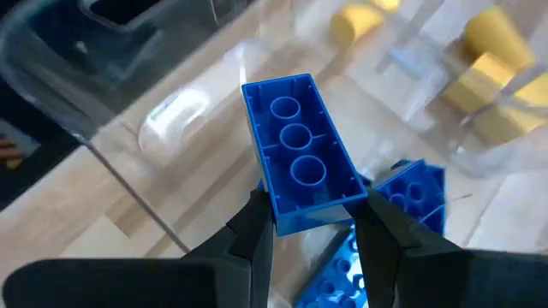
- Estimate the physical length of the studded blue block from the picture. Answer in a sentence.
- Judging from the image, the studded blue block is about 6.2 cm long.
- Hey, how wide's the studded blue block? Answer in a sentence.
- The real width of the studded blue block is roughly 3.0 cm.
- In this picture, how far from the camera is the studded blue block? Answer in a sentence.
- The camera depth at the studded blue block is 10.0 cm.
